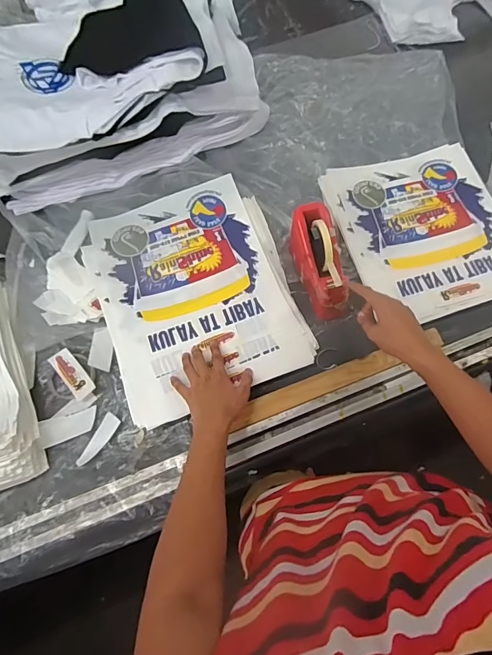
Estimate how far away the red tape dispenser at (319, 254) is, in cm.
79.4
